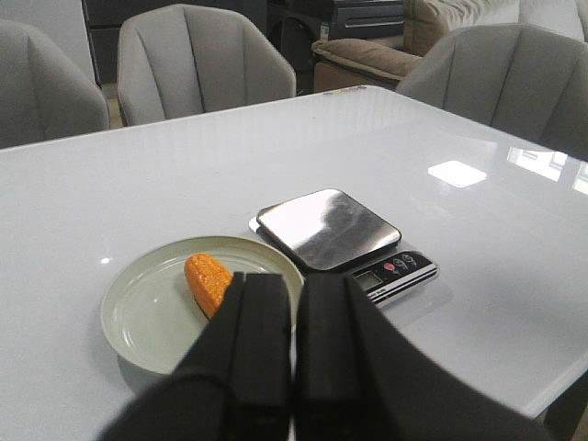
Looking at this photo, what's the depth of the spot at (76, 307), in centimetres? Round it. 46 cm
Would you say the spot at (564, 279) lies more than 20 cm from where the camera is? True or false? True
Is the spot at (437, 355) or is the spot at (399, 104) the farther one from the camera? The spot at (399, 104)
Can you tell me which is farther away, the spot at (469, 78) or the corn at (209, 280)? The spot at (469, 78)
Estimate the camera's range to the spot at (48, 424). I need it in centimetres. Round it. 36 cm
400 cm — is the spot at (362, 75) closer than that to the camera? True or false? True
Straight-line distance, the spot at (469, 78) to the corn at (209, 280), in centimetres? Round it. 97 cm
